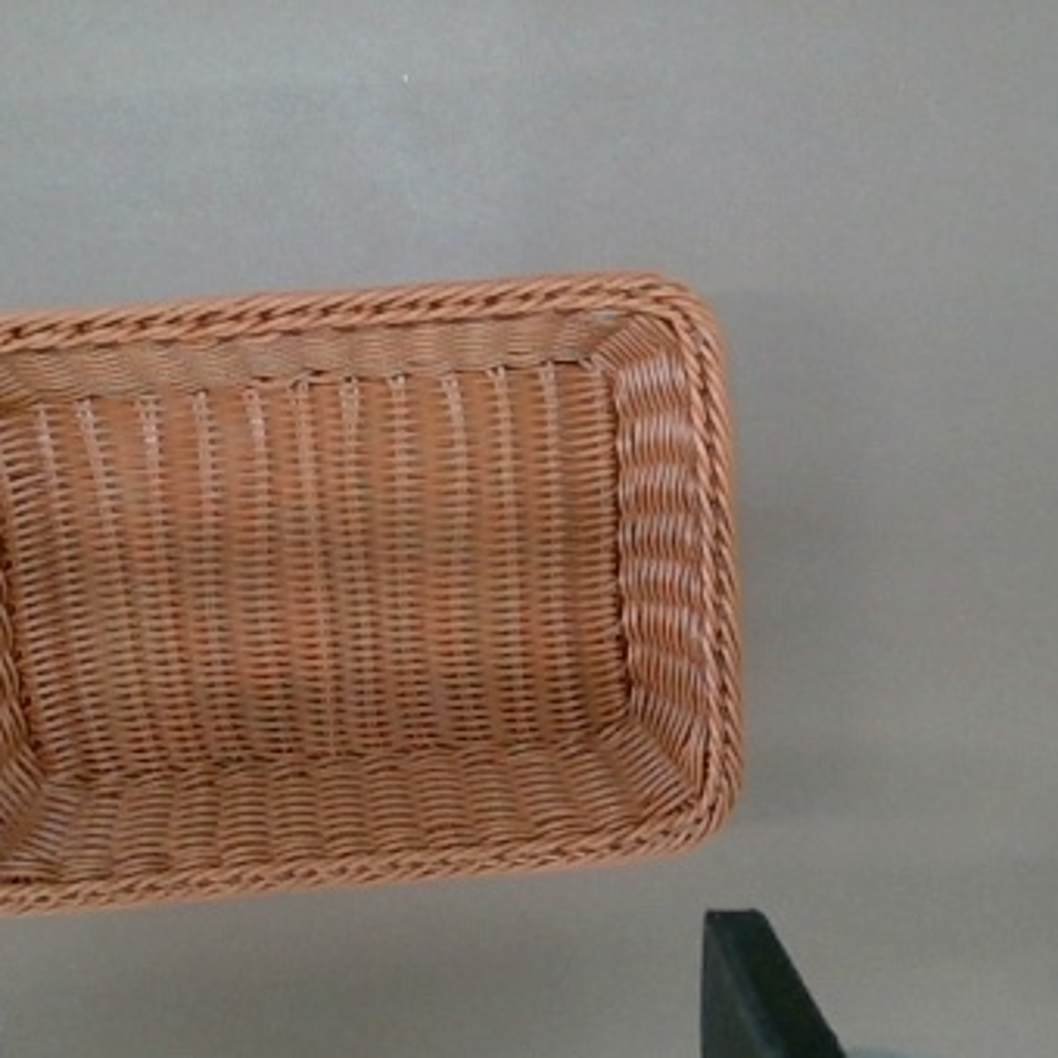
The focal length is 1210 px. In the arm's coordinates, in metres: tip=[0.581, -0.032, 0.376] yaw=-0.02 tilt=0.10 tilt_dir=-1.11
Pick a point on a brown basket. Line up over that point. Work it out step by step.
Brown basket: at (275, 592)
Spot straight below the gripper: (363, 475)
Gap right in the picture ≈ -0.041 m
Gap up in the picture ≈ -0.052 m
Picture right, in the arm's axes = (cos(yaw), sin(yaw)) = (cos(-0.02), sin(-0.02)) = (1.000, -0.020)
Picture up, in the arm's axes = (-sin(yaw), cos(yaw)) = (0.020, 1.000)
Move = gap right × picture right + gap up × picture up = -0.041 × (1.000, -0.020) + (-0.052) × (0.020, 1.000) = (-0.042, -0.051) m
New position = tip + move = (0.581, -0.032) + (-0.042, -0.051) = (0.539, -0.083) m
Distance to move = √((-0.042)² + (-0.051)²) = 0.066 m
Lined up to begin with (within 0.02 m)? 0.066 ≥ 0.02, so no
